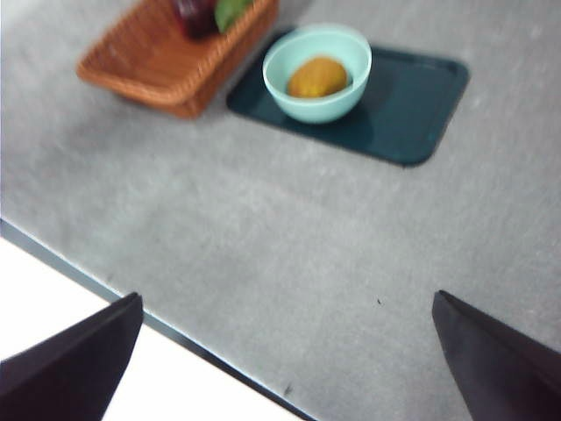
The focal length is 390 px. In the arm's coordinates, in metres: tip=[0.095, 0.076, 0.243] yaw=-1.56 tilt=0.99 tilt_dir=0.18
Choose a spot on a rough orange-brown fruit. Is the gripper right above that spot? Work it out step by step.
Rough orange-brown fruit: pixel (317, 77)
Where the gripper would land: (355, 409)
Error right in the picture ≈ -0.009 m
Error up in the picture ≈ 0.323 m
Picture right, in the arm's axes = (cos(yaw), sin(yaw)) = (cos(-1.56), sin(-1.56)) = (0.011, -1.000)
Picture up, in the arm's axes = (-sin(yaw), cos(yaw)) = (1.000, 0.011)
Move = error right · picture right + error up · picture up = -0.009 · (0.011, -1.000) + 0.323 · (1.000, 0.011) = (0.323, 0.013) m
Goal = tip + move = (0.095, 0.076) + (0.323, 0.013) = (0.418, 0.089) m
Distance to move = √(0.323² + 0.013²) = 0.323 m
Lined up (within 0.02 m)? 0.323 ≥ 0.02, so no
